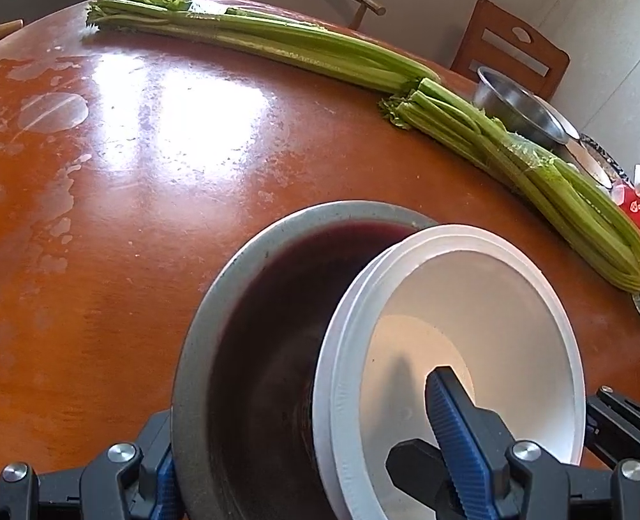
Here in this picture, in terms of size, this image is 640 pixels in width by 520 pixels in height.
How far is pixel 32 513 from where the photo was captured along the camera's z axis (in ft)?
0.17

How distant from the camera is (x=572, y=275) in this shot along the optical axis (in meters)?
0.37

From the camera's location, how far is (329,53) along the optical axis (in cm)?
39.5

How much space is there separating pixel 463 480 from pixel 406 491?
0.03 meters

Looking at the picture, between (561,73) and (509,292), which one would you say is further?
(561,73)

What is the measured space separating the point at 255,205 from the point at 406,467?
0.20 m

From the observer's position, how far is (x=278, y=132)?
0.32 metres

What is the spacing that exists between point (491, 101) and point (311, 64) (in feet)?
0.82

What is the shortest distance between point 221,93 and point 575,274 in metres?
0.42

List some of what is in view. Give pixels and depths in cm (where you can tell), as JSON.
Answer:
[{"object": "white bowl", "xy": [466, 337], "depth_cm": 14.4}, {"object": "steel bowl", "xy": [520, 107]}, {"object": "larger grey bowl", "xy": [262, 401], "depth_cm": 11.4}, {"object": "orange-brown round table", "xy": [45, 235], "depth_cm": 18.6}]

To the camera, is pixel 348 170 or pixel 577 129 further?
pixel 577 129

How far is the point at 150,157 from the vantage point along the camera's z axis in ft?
0.82

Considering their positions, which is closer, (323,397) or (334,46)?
(323,397)

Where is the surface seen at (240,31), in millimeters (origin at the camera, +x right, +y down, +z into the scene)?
(-87, -246, 364)

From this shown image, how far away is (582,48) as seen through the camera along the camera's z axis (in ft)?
3.14

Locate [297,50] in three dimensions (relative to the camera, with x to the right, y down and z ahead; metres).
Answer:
(-0.026, -0.231, 0.387)

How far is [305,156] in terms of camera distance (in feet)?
1.02

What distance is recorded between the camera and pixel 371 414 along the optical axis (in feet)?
0.41
